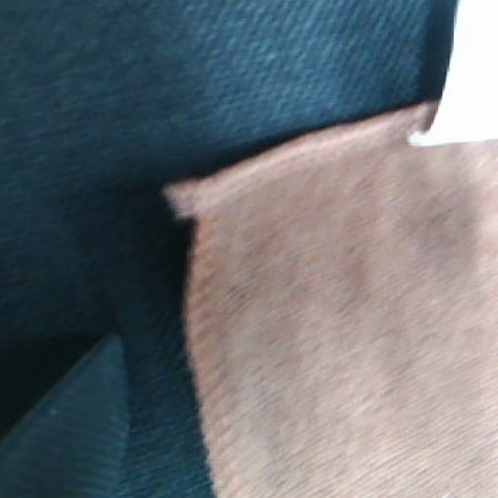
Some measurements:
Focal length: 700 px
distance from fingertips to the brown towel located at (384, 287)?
~0.020 meters
